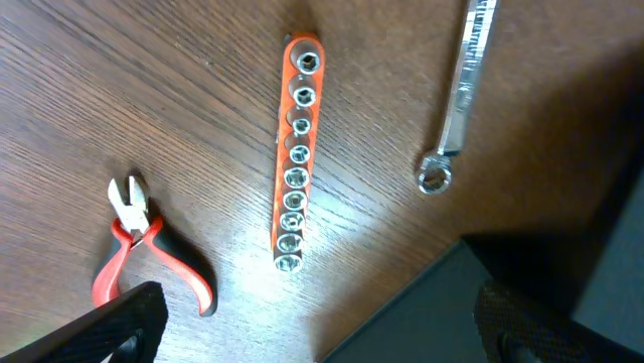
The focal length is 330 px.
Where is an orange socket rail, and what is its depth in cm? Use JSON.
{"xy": [303, 67], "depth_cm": 12.2}
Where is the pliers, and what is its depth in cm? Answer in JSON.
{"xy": [128, 202], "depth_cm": 15.7}
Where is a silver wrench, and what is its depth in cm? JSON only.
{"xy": [433, 174], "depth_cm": 17.5}
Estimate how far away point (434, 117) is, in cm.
16.4
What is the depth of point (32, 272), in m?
0.184
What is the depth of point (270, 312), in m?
0.237
